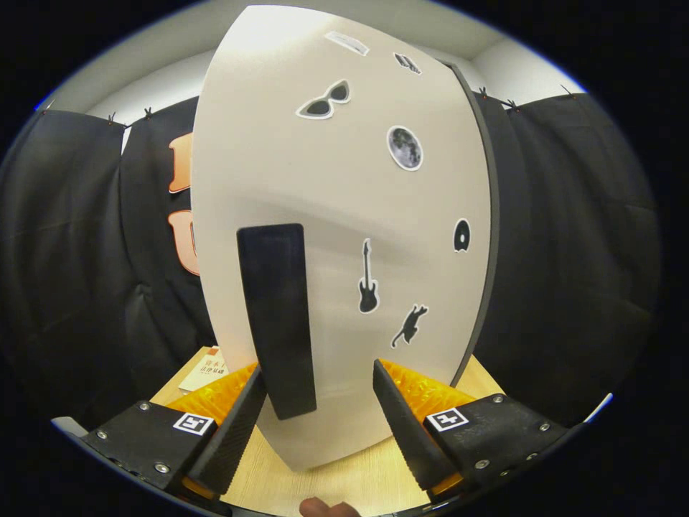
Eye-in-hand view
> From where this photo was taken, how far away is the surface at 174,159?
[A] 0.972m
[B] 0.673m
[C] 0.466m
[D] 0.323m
B
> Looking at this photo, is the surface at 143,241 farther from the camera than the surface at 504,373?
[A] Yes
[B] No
B
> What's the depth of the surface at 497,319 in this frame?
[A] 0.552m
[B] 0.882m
B
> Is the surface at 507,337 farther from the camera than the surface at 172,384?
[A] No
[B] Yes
B
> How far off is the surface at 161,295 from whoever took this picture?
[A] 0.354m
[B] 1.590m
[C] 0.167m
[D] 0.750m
D
